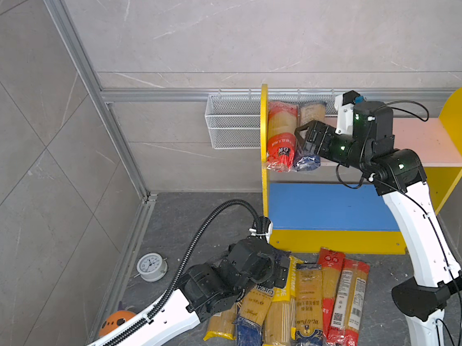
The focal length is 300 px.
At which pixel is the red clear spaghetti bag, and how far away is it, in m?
(282, 117), 0.802 m
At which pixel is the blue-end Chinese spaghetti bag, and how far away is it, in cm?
(310, 286), 91.9 cm
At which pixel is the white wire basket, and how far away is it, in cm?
(225, 113), 99.9 cm
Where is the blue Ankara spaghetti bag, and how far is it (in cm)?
(257, 301), 84.7 cm
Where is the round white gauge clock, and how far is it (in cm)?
(150, 266), 96.9 cm
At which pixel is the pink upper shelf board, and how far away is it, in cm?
(430, 137), 79.9 cm
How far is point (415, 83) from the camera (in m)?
0.92
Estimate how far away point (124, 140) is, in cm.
106.7
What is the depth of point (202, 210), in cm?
117.7
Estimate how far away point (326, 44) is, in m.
0.84
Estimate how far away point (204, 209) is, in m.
1.18
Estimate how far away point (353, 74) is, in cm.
90.1
